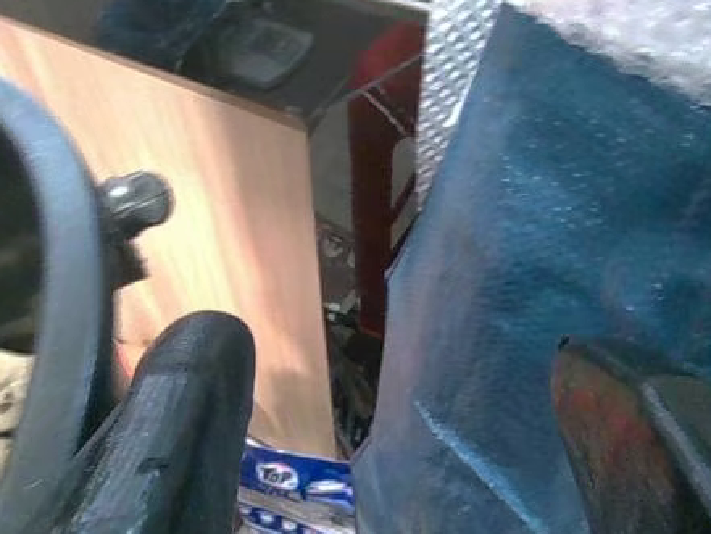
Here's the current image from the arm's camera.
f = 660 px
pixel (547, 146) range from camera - 210 millimetres
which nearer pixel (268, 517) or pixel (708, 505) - pixel (708, 505)
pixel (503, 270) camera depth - 262 millimetres
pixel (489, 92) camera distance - 225 millimetres
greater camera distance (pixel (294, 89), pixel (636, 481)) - pixel (294, 89)
